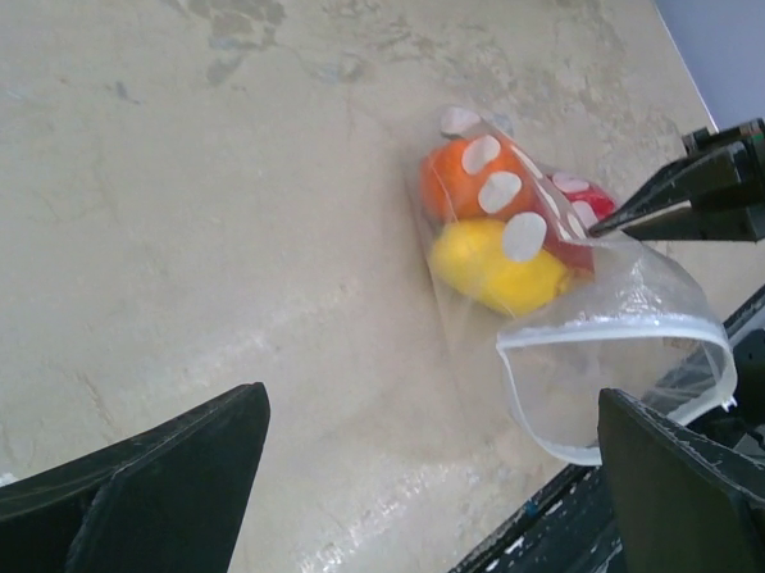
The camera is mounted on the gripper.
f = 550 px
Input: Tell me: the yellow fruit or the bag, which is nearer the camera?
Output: the bag
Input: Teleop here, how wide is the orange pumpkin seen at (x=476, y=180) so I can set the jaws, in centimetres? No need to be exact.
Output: 5cm
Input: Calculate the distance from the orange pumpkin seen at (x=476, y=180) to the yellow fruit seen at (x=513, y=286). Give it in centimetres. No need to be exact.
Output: 8cm
